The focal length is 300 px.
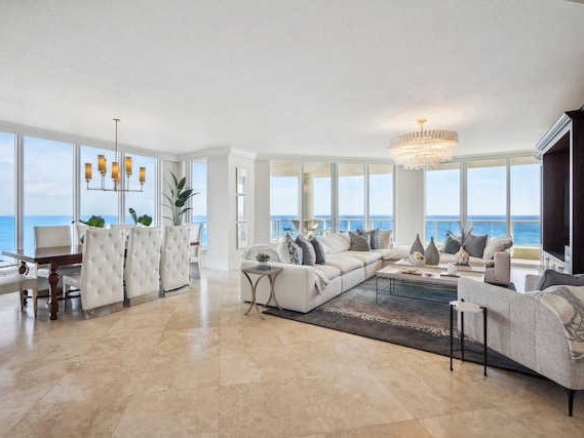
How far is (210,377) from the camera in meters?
2.32

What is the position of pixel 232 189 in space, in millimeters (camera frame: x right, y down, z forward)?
(-1312, -651, 6628)

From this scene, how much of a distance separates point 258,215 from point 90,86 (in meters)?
4.58

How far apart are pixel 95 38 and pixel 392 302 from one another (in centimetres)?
438

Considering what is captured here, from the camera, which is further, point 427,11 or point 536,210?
point 536,210

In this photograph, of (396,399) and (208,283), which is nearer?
(396,399)

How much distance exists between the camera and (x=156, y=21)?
2.15 metres

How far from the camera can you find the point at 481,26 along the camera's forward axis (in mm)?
2254

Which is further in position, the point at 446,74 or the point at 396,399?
the point at 446,74

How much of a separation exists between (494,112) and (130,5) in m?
4.49

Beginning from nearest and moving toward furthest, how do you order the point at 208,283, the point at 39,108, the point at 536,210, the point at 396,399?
1. the point at 396,399
2. the point at 39,108
3. the point at 208,283
4. the point at 536,210

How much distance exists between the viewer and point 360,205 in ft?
27.4

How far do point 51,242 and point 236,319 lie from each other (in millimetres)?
3203

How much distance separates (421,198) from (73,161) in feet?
26.3

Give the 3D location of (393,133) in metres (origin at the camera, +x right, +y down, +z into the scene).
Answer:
(1.80, -1.51, 5.46)

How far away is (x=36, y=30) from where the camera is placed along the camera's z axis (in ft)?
7.39

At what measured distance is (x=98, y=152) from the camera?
6.09 metres

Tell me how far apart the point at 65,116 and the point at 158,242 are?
231 centimetres

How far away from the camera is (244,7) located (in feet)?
6.63

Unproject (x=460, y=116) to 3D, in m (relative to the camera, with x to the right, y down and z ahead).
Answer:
(2.41, -1.47, 4.43)

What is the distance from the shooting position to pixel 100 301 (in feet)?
12.1

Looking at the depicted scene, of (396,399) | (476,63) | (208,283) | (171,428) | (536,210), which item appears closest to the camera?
(171,428)

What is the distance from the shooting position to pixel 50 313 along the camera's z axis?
3.56 meters
